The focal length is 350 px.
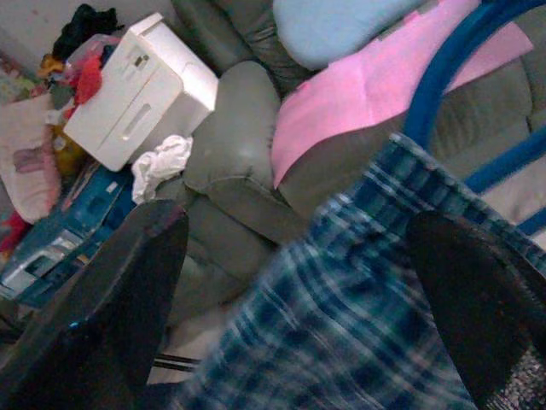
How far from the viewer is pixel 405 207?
0.361ft

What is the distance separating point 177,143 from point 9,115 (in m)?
0.575

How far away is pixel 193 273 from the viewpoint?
1.054 metres

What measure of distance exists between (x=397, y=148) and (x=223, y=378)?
104 millimetres

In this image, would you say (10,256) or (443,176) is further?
(10,256)

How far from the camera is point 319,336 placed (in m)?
0.115

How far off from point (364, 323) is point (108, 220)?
978mm

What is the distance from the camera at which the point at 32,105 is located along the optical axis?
1.056m

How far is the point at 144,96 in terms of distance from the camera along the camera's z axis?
0.920 m

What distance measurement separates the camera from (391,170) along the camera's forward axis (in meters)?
0.107

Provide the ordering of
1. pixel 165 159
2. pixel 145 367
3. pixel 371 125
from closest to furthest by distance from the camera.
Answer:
pixel 145 367
pixel 371 125
pixel 165 159

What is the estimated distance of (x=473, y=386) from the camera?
0.073 m

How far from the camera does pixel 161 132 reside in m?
0.973

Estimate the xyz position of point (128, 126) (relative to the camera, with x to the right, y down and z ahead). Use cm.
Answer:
(-40.9, -22.1, 95.5)

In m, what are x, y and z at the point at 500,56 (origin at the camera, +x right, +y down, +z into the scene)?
(0.417, -0.277, 0.631)

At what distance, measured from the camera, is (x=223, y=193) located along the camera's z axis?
0.893 meters

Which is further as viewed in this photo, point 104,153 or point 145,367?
point 104,153

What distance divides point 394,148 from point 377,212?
21 millimetres

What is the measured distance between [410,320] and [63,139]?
128.4cm

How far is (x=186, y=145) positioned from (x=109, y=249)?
0.895 metres

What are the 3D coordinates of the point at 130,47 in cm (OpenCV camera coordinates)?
(-36.5, -39.9, 85.9)

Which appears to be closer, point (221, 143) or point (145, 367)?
point (145, 367)

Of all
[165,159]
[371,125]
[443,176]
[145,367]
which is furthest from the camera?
[165,159]
